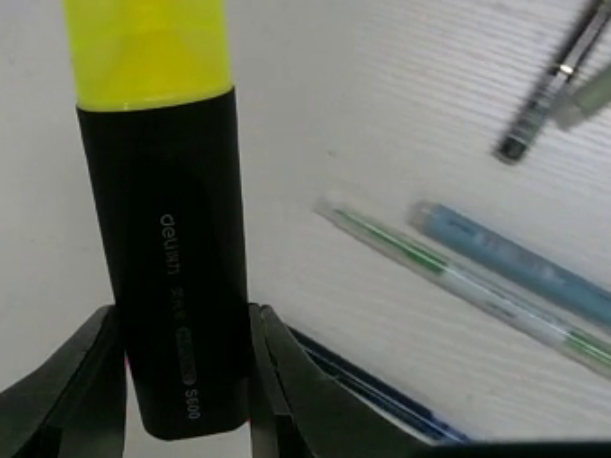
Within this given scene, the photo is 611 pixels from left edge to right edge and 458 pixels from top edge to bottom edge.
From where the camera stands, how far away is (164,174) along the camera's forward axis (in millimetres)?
119

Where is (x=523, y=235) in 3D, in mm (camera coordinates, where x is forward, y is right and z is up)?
(275, 80, -2)

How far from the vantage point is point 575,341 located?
26.9cm

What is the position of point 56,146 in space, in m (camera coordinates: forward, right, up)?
(0.296, -0.107, 0.035)

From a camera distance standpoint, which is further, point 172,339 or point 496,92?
point 496,92

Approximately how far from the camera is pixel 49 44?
0.973 ft

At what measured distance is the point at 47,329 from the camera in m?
0.297

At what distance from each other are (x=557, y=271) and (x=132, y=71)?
7.78 inches

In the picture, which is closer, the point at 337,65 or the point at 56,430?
the point at 56,430

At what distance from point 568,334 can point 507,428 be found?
0.137 feet

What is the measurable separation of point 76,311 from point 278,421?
0.230 metres

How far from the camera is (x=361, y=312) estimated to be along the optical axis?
28.2cm

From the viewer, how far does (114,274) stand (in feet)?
0.423

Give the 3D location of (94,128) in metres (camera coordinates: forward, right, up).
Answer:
(0.115, -0.035, 0.017)

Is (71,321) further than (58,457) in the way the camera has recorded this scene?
Yes

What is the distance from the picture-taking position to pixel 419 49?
10.99 inches

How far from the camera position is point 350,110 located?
282 millimetres

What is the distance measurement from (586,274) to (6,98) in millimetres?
245

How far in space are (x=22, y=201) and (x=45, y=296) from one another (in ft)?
0.141

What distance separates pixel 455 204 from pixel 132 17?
7.46 inches

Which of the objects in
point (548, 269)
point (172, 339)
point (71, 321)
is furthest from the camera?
point (71, 321)

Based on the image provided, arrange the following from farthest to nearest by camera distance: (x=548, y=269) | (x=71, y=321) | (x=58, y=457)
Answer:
(x=71, y=321), (x=548, y=269), (x=58, y=457)

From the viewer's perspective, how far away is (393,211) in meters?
0.280
